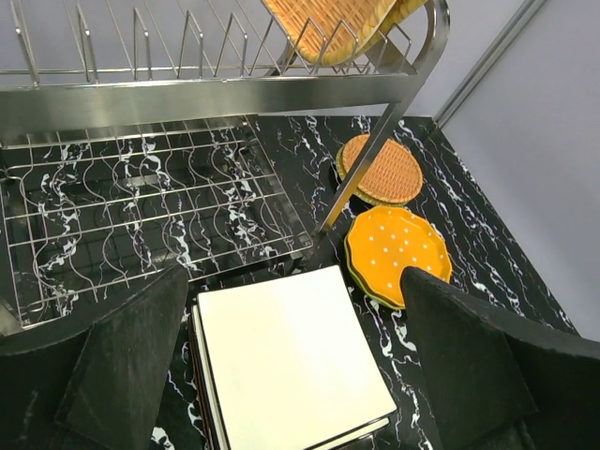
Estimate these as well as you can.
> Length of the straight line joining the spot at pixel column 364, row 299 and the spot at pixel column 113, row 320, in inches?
21.7 inches
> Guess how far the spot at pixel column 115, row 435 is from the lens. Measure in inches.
3.5 inches
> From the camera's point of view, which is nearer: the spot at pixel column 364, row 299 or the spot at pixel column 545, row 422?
the spot at pixel column 545, row 422
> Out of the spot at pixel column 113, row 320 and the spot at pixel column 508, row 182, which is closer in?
the spot at pixel column 113, row 320
